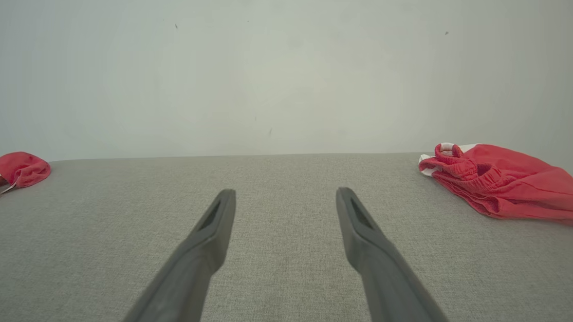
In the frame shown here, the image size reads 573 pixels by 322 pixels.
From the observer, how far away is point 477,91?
1.813 ft

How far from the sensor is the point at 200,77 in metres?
0.623

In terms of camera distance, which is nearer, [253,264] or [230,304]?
[230,304]

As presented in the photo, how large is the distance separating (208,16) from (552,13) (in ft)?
2.291

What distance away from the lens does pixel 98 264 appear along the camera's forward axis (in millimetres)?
244

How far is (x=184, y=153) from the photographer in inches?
27.60

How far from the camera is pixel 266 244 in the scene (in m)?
0.252

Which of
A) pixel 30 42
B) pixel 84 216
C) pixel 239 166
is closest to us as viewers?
pixel 84 216

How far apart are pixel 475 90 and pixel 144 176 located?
689 millimetres

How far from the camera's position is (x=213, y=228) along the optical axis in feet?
0.285

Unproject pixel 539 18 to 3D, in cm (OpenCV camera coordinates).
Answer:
(50.5, -28.7, 48.9)

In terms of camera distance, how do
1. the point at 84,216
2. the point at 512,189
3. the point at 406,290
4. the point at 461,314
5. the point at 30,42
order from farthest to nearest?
the point at 30,42, the point at 84,216, the point at 512,189, the point at 461,314, the point at 406,290

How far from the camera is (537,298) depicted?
177mm

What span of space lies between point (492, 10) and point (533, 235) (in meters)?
0.481

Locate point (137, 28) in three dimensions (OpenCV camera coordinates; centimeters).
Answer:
(-33.3, -29.7, 60.2)

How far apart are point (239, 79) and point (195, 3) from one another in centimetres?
17.1

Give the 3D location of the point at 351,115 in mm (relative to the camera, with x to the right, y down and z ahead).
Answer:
(155, -107, 610)

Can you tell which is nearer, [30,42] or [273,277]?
[273,277]

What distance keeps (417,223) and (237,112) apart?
496mm

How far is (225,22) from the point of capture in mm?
574

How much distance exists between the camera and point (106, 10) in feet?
1.953

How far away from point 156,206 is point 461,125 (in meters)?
0.648
